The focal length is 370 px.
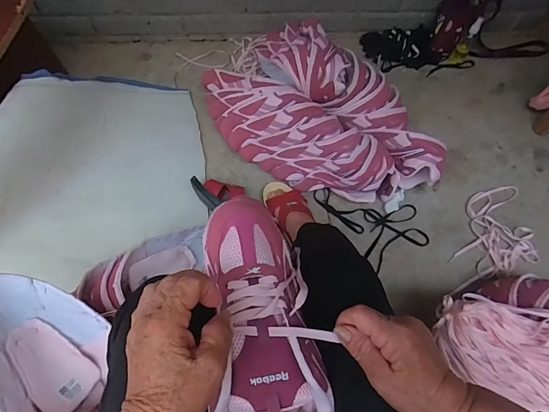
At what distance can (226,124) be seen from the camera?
889 millimetres

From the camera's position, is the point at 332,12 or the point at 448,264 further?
the point at 332,12

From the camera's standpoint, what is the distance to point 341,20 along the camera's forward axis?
1000 millimetres

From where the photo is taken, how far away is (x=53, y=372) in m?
0.504

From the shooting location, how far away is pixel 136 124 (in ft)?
2.886

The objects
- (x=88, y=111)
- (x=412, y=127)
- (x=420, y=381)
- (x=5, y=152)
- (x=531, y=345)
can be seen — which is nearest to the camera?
(x=420, y=381)

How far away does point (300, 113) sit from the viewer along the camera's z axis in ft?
2.615

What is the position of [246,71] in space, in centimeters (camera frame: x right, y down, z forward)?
(-7.7, -37.1, 101.4)

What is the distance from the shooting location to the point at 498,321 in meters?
0.620

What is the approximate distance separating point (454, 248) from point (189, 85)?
2.556 ft

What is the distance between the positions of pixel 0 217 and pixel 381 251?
2.668 ft

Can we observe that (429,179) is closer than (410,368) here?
No

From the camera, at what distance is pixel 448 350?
2.011ft

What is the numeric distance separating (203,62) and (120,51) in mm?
233

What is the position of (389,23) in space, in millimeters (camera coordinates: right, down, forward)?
(318, -503, 1015)

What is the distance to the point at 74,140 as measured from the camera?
32.10 inches

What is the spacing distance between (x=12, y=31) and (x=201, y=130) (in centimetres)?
42.7

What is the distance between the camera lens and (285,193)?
0.863 metres

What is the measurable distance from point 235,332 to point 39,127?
2.211ft

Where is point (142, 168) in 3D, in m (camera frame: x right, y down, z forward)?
(-0.318, -0.089, 0.887)

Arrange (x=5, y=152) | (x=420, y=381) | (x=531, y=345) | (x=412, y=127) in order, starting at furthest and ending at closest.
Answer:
1. (x=412, y=127)
2. (x=5, y=152)
3. (x=531, y=345)
4. (x=420, y=381)

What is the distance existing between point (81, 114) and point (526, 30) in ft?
3.840

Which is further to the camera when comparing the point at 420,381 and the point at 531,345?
the point at 531,345
